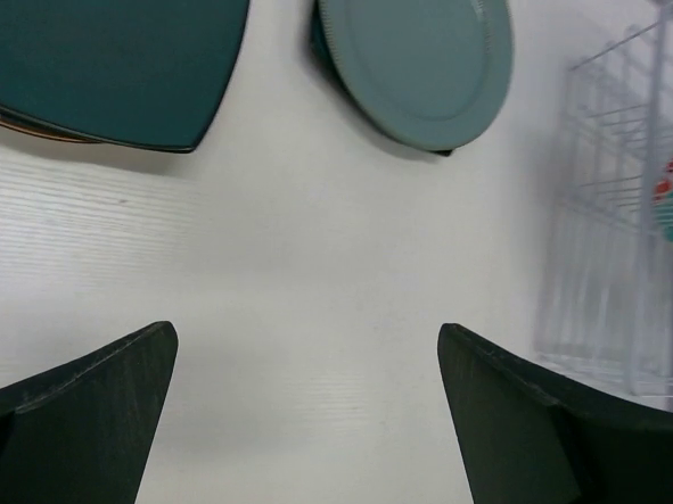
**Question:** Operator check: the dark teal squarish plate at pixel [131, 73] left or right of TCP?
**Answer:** Left

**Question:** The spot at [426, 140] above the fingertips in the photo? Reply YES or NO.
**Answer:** YES

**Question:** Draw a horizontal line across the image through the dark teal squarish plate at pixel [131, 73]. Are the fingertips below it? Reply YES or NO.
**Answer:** YES

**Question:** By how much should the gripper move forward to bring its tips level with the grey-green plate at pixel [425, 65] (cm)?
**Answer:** 32.1 centimetres

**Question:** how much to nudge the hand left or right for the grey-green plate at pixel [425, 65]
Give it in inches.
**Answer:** Right 3.8 inches

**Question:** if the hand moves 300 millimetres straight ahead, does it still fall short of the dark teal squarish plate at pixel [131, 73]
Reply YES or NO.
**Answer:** NO

